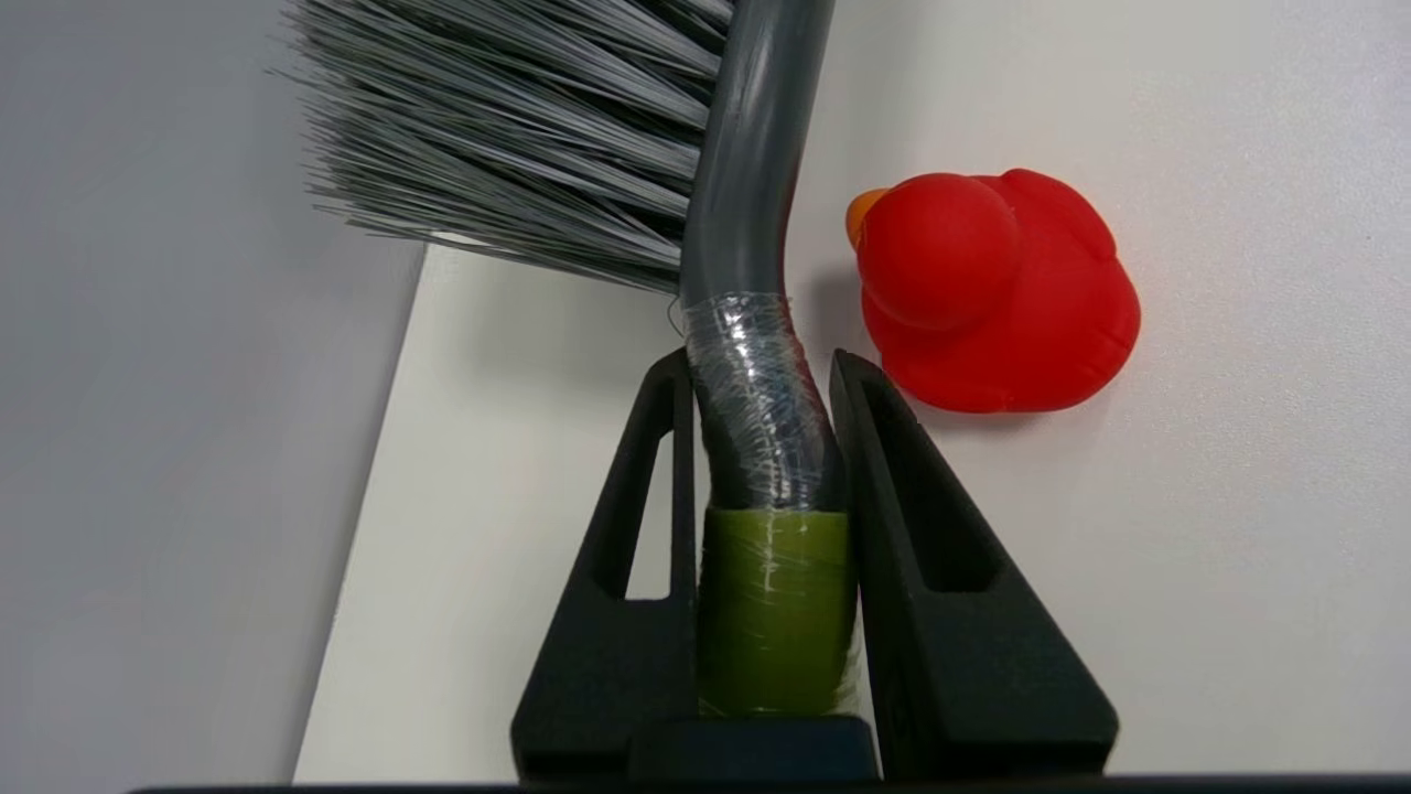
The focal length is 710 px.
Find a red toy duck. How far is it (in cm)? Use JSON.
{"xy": [1001, 312], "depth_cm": 13.0}
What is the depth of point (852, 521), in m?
0.094
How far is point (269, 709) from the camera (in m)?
0.240
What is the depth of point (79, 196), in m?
0.163
